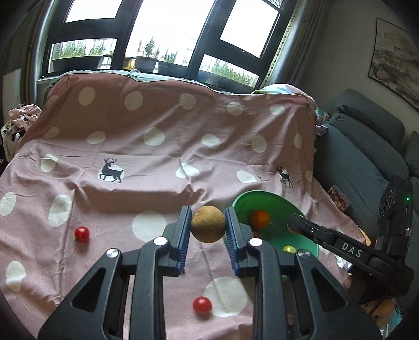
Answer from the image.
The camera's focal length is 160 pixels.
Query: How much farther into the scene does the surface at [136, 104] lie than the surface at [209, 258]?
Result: The surface at [136, 104] is farther by 242 mm.
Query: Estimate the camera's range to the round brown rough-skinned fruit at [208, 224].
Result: 106 mm.
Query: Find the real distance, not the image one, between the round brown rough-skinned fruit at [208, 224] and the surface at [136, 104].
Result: Roughly 528 mm.
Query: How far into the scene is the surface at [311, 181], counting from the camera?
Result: Close to 631 mm.
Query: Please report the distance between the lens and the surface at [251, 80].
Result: Roughly 1336 mm.
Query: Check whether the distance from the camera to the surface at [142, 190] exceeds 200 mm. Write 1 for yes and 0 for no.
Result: 1
